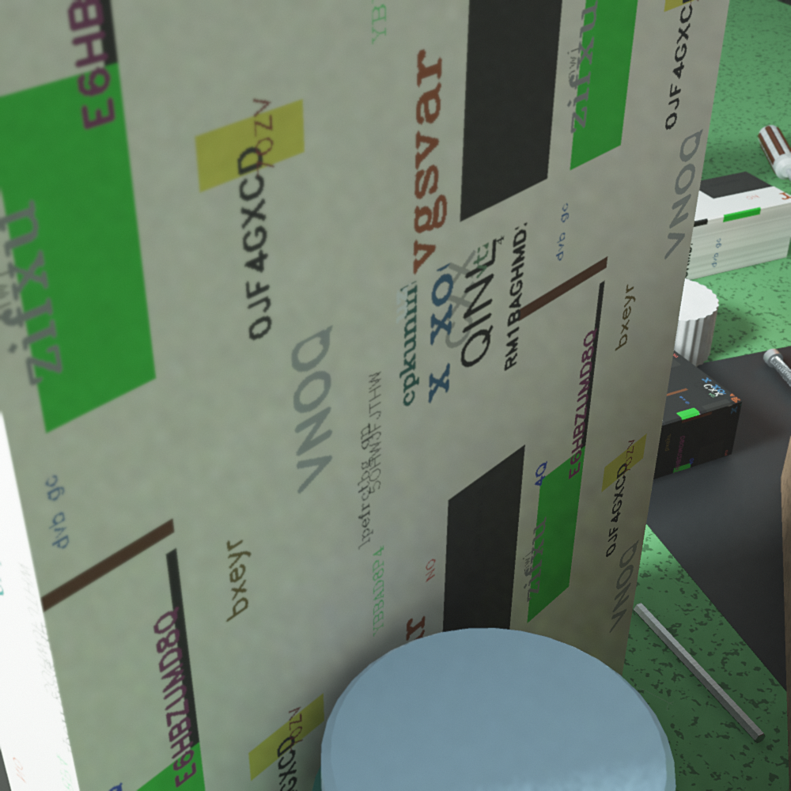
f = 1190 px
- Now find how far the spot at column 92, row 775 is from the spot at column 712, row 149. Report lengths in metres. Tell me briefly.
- It's about 0.687 m.
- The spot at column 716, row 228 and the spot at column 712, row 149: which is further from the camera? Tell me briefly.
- Looks like the spot at column 712, row 149.
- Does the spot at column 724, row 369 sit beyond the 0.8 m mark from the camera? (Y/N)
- N
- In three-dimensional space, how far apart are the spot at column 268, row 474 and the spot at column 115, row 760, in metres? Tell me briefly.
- About 0.057 m, straight-line.
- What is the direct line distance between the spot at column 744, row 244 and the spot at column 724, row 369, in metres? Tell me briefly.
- Roughly 0.110 m in a straight line.
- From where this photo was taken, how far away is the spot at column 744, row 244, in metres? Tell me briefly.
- 0.643 m or so.
